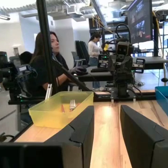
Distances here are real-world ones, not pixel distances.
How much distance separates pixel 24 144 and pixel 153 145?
48 millimetres

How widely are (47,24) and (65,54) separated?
14.794ft

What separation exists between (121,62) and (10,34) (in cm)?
521.8

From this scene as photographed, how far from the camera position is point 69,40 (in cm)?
511.6

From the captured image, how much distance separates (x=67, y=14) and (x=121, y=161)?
5280mm

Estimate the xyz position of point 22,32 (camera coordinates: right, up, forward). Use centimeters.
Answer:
(-196.5, 164.5, 500.8)

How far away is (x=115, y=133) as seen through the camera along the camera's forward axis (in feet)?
1.54

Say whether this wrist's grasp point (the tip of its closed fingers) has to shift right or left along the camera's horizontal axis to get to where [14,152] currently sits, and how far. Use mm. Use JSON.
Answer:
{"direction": "left", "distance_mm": 34}

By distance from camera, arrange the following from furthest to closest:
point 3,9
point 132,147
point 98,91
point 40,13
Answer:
point 3,9 → point 98,91 → point 40,13 → point 132,147

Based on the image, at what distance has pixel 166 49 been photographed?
4.72 m

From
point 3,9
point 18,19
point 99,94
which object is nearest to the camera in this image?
point 99,94

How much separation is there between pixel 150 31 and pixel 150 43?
461mm

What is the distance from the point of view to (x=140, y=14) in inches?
45.42

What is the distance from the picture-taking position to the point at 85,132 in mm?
67

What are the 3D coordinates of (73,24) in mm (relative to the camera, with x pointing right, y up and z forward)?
(-327, 1975, 5104)

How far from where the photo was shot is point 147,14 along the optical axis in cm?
101.5

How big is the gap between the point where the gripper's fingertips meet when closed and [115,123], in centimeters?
44.7

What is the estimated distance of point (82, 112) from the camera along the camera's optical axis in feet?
0.30

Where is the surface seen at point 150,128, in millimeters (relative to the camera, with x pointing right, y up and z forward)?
(31, -21, 68)

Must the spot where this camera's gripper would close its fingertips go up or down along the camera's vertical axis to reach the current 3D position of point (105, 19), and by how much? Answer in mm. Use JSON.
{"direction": "up", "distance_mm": 2109}

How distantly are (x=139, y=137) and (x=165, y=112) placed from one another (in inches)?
22.60

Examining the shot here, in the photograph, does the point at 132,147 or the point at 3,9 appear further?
the point at 3,9

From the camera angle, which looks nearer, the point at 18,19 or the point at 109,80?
the point at 109,80

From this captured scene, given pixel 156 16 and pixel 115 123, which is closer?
pixel 115 123

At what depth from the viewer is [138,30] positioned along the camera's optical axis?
1.23 metres

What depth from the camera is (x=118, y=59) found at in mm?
598

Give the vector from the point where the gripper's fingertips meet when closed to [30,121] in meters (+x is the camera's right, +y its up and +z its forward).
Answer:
(-0.230, -0.133, 0.510)
